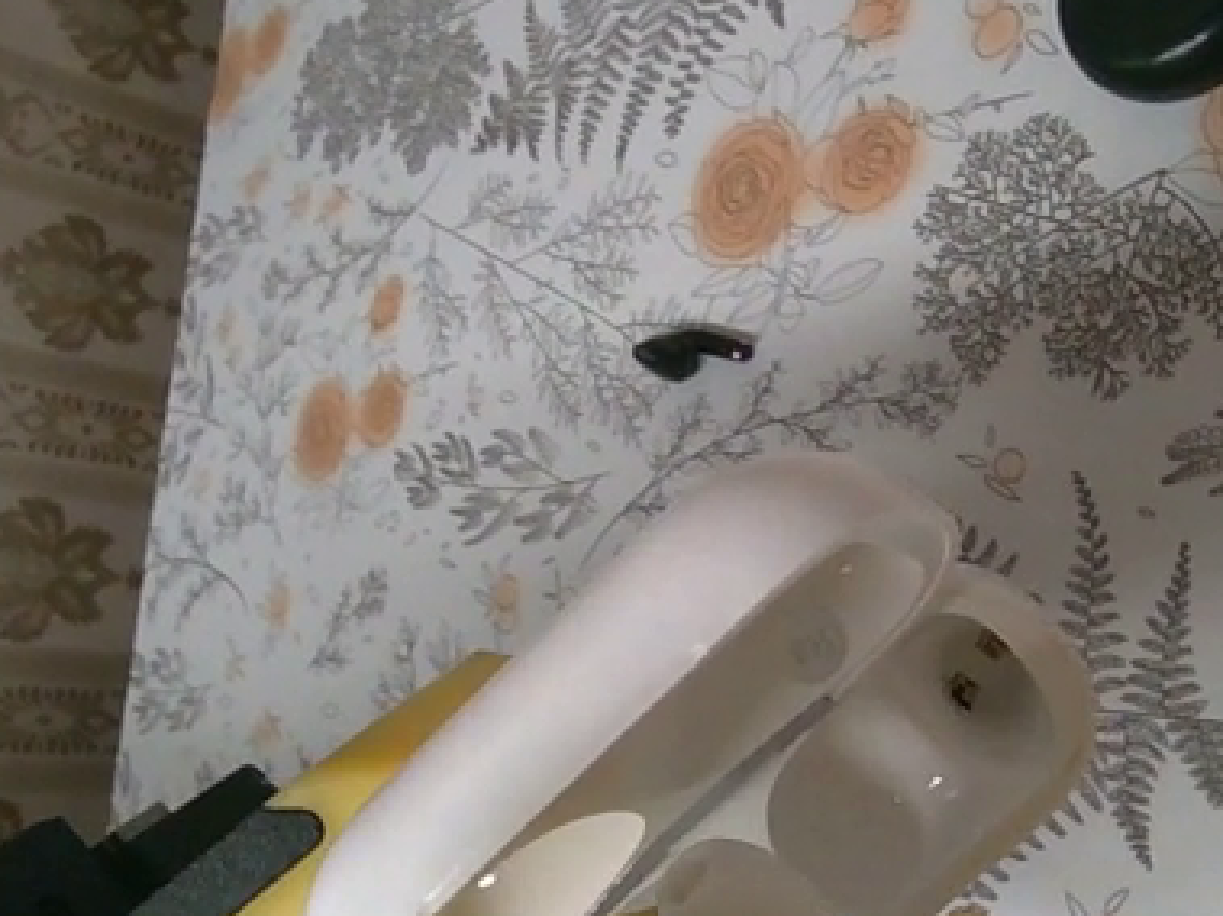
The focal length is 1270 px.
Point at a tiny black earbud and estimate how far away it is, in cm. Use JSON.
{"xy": [676, 353], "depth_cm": 33.4}
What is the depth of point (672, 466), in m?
0.340
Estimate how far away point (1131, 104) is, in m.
0.264
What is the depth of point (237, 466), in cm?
51.1
